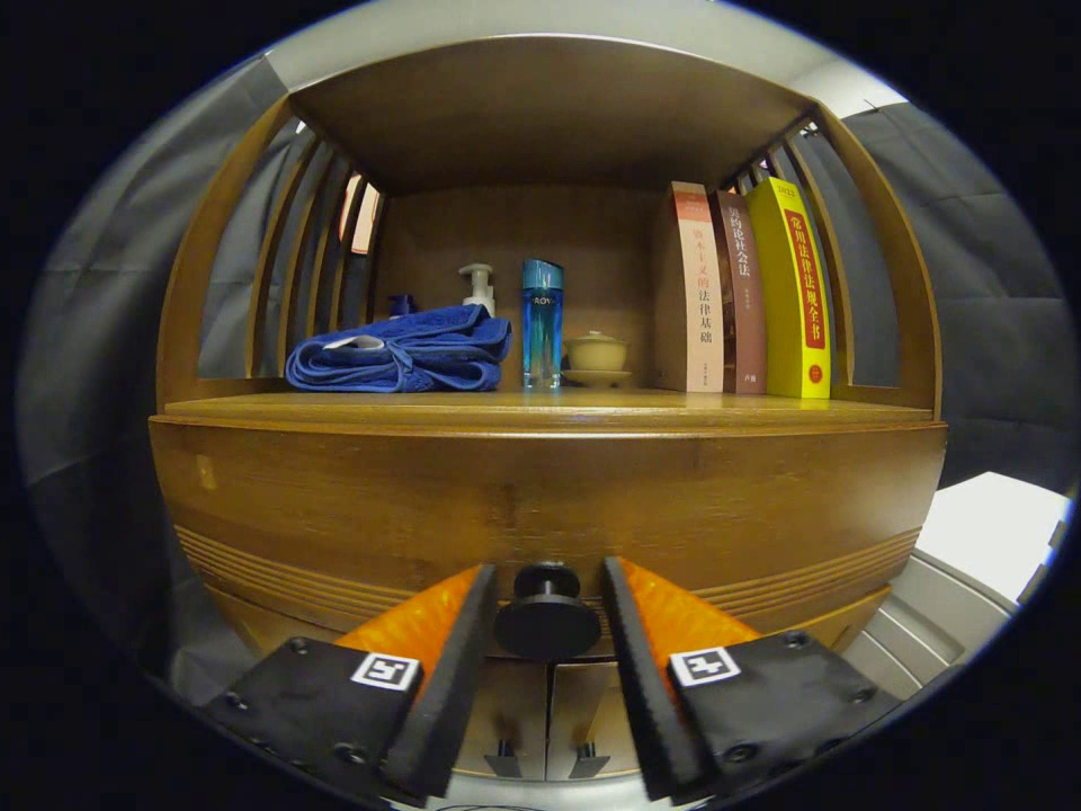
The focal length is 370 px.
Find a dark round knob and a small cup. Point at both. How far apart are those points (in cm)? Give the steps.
Dark round knob: pixel (545, 626), depth ≈ 11.3 cm
Small cup: pixel (595, 350), depth ≈ 43.3 cm
Gap across the image ≈ 19.1 cm
Depth gap = 43.3 - 11.3 = 32.0 cm
Straight-line distance = √(gap across the image² + depth gap²) = √(19.1² + 32.0²) = 37.3 cm
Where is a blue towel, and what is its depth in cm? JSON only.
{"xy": [435, 350], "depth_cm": 26.7}
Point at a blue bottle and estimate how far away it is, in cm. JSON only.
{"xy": [539, 272], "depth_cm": 43.5}
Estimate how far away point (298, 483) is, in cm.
14.8
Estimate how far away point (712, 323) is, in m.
0.34
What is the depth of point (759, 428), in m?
0.15
